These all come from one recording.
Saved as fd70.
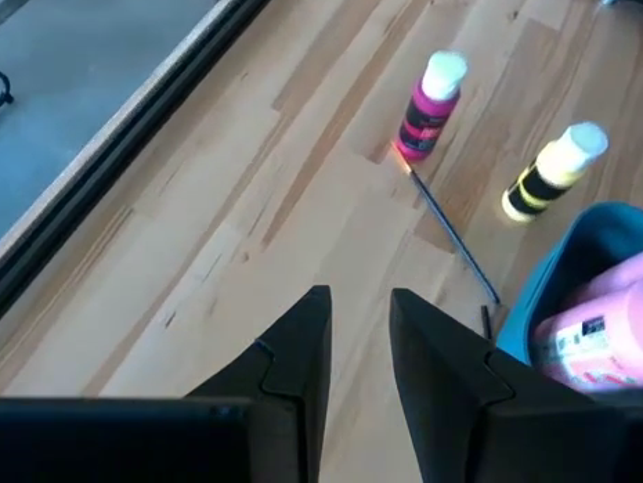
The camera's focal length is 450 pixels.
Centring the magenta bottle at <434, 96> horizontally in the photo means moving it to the left.
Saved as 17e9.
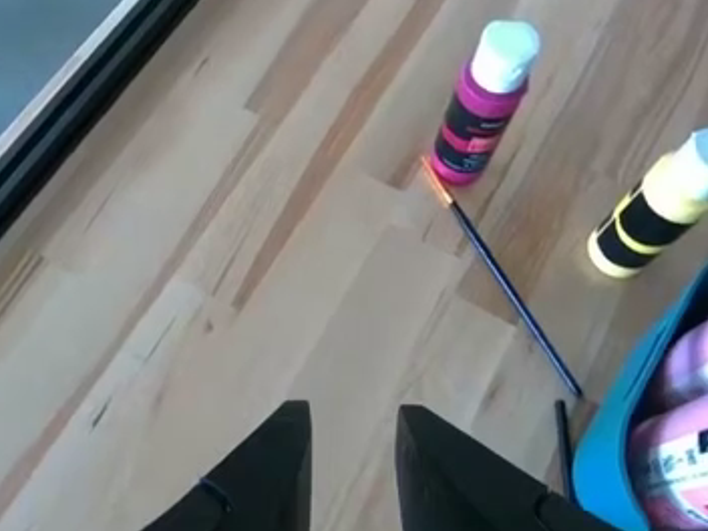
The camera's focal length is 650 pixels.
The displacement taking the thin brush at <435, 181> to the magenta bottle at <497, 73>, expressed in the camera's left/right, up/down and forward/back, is 1 centimetre to the right, 3 centimetres up and 8 centimetres back.
